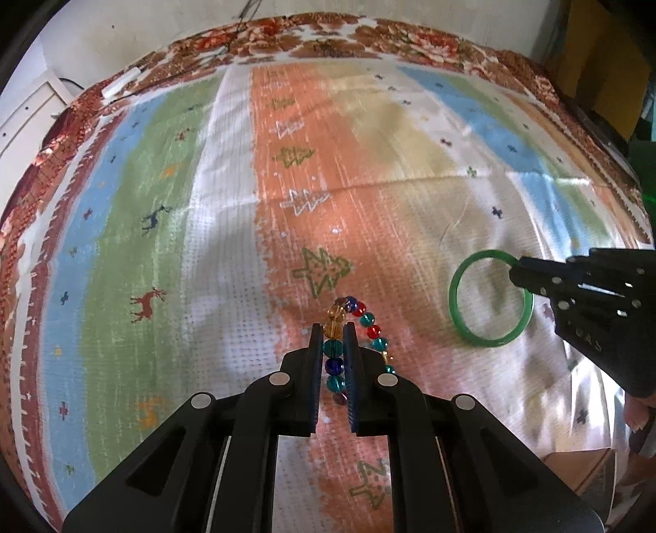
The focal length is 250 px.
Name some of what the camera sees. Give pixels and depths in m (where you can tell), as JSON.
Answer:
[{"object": "green bangle", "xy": [463, 320]}, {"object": "striped patterned cloth", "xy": [230, 171], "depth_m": 0.223}]

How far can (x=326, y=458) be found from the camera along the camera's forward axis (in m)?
0.118

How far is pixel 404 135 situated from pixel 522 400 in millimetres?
298

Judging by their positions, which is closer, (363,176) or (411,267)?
(411,267)

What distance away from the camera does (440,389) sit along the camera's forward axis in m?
0.140

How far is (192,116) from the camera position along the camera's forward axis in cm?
28.3

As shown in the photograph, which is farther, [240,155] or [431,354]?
[240,155]

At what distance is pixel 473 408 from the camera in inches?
2.12

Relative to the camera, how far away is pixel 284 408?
64mm

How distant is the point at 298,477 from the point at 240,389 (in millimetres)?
66

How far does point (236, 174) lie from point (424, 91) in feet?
1.213

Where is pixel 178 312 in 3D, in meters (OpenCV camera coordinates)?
(-0.108, 0.030, 0.153)

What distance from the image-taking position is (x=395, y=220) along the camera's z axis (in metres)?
0.203

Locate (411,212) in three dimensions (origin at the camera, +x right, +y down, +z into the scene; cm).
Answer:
(6.9, -5.1, 20.7)

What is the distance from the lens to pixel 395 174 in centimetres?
22.8

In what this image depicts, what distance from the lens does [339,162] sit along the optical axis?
233 millimetres

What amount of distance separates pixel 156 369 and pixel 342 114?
336mm

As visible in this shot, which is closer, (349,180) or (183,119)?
(349,180)
